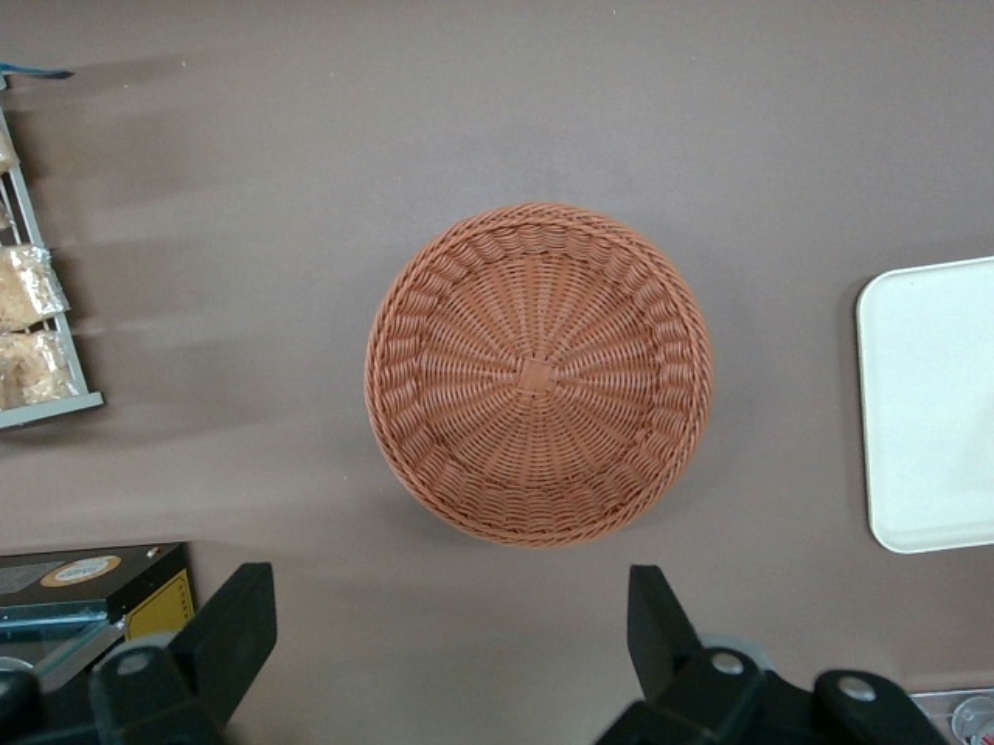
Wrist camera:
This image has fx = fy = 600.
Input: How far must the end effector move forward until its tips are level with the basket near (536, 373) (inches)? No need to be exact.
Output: Around 15 in to go.
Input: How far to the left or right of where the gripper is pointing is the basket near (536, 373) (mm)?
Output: 46 mm to the right to line up with the basket near (536, 373).
